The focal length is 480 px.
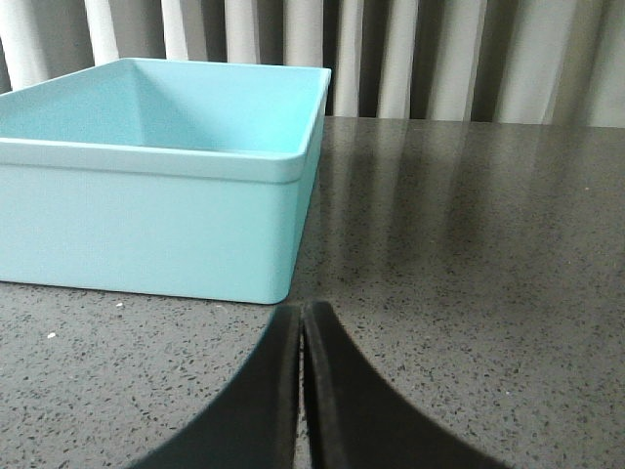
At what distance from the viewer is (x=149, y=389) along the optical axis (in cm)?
24.2

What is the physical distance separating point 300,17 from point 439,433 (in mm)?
729

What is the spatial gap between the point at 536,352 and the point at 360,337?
0.101 metres

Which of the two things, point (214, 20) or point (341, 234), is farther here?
point (214, 20)

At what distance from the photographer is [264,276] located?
0.962 ft

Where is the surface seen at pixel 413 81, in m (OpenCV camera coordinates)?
(0.158, -0.207, 0.757)

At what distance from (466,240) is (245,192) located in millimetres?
214

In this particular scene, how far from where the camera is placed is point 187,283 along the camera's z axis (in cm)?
30.0

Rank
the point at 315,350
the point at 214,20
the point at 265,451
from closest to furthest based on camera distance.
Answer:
the point at 265,451 < the point at 315,350 < the point at 214,20

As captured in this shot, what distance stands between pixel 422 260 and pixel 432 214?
0.287 ft

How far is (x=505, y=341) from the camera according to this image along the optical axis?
0.937ft

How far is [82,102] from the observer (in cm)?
47.0

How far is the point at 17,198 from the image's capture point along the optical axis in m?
0.278

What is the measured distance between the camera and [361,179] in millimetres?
523

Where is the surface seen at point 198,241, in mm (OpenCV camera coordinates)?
(-67, 17, 283)

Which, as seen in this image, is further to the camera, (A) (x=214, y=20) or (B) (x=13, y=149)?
(A) (x=214, y=20)

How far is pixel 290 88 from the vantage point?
549 mm

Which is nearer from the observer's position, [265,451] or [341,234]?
[265,451]

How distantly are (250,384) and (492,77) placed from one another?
759 millimetres

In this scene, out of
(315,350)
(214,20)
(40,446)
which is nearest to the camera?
(315,350)

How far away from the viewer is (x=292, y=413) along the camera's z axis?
0.256ft

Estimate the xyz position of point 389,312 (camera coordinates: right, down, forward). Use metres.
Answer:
(0.049, 0.064, 0.307)

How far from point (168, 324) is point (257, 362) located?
0.218 m
